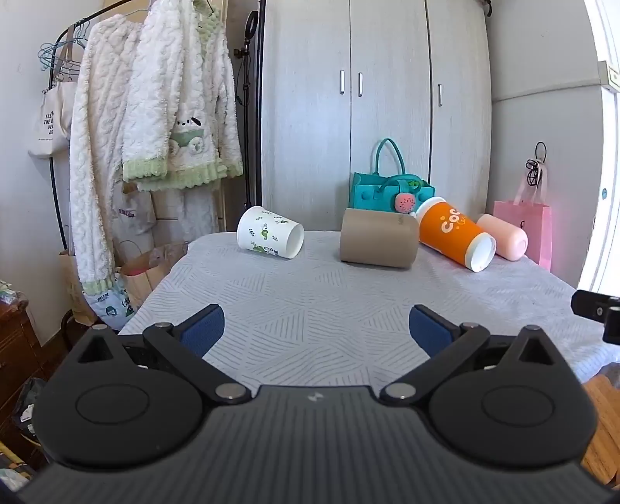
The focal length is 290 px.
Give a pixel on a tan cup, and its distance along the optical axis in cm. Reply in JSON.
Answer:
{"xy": [378, 243], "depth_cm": 37.4}

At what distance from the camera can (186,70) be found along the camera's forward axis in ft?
2.092

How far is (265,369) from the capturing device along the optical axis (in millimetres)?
204

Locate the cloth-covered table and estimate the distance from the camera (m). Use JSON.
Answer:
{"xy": [310, 310], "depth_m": 0.291}

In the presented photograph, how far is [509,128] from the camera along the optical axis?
1.010m

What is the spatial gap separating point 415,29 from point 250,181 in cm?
99.4

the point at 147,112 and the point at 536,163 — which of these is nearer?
the point at 147,112

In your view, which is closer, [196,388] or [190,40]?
[196,388]

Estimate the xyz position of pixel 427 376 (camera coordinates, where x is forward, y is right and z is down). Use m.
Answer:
(0.064, 0.029, 0.035)

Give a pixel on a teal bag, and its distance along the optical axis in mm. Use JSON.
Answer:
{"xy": [387, 190], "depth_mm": 931}

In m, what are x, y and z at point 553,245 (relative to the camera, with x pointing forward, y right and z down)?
(0.768, 0.862, 0.021)

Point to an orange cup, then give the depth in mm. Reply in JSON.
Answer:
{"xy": [455, 237], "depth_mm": 396}

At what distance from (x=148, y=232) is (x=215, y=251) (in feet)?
3.269

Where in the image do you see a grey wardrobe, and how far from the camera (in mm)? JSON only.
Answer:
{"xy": [368, 97], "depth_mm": 1021}

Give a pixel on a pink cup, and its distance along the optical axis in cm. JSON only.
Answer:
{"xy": [503, 237], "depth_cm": 42.2}

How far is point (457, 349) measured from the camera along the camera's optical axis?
75 millimetres

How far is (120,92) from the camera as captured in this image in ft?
2.187

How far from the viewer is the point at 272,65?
0.943 m

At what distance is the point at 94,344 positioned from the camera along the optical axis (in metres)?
0.071

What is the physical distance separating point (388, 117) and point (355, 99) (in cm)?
15.4

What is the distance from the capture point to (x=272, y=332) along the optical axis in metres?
0.253

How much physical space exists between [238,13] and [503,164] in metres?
1.434

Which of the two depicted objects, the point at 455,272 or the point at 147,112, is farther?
the point at 147,112
